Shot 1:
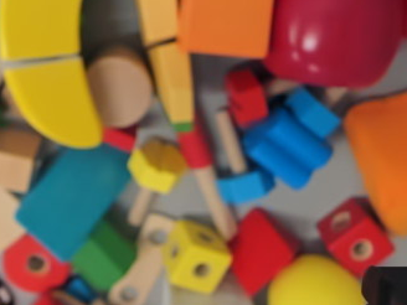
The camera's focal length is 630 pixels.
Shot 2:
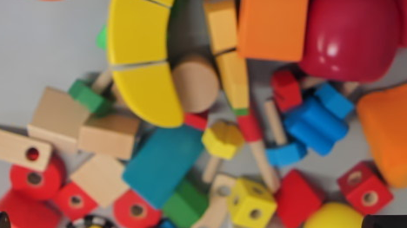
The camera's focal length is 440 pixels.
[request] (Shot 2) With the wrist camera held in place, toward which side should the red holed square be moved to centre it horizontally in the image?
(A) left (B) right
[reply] (A) left
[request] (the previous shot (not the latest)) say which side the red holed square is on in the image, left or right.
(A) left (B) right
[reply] (B) right
